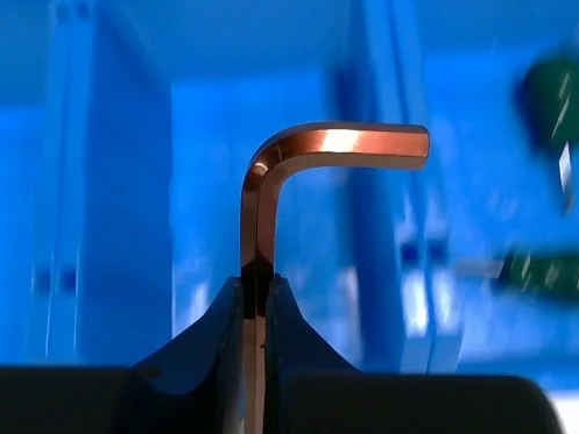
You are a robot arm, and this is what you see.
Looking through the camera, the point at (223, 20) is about 11 inches away.
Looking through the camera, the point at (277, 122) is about 13 inches away.
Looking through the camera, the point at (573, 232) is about 11 inches away.
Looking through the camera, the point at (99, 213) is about 8 inches away.
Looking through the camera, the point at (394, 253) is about 7 inches away.
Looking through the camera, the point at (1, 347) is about 12 inches away.
